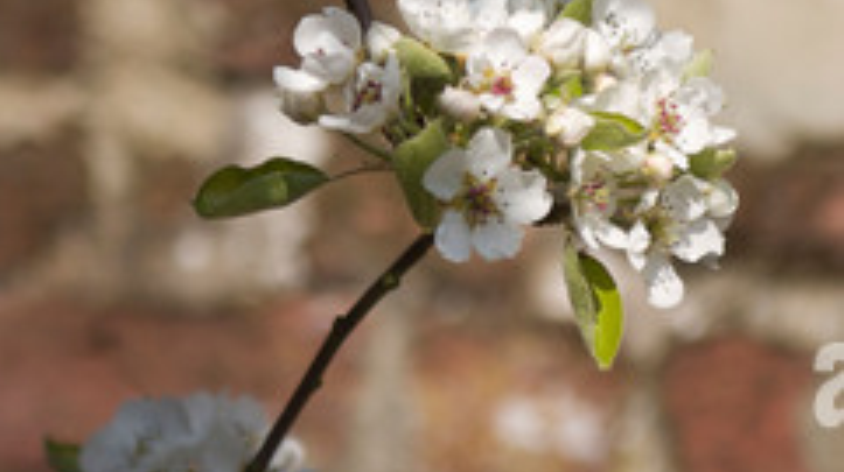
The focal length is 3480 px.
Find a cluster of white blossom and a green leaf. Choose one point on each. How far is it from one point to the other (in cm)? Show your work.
Cluster of white blossom: pixel (534, 117), depth: about 99.0 cm
Green leaf: pixel (257, 187), depth: about 104.4 cm
Gap in the image plane: about 8.3 cm
Depth gap = 104.4 - 99.0 = 5.4 cm
Straight-line distance = sqrt(gap in the image plane^2 + depth gap^2) = sqrt(8.3^2 + 5.4^2) = 9.9 cm
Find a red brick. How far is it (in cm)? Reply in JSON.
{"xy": [134, 361], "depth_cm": 194.4}
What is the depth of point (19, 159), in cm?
196.6
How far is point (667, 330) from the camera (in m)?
1.822
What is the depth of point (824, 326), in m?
1.800
